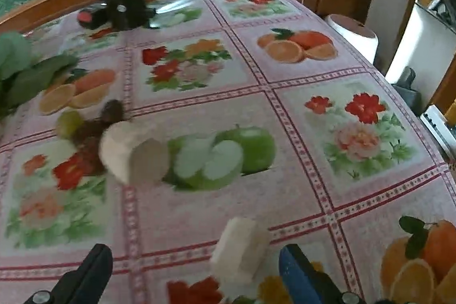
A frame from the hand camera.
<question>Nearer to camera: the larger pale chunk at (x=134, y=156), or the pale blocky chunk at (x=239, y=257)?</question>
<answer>the pale blocky chunk</answer>
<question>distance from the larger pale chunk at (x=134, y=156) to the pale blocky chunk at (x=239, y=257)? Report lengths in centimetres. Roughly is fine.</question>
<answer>approx. 8 centimetres</answer>
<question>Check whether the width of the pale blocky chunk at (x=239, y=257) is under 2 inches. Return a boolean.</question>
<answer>true</answer>
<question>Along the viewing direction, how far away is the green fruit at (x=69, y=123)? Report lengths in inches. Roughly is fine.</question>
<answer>approx. 7 inches</answer>
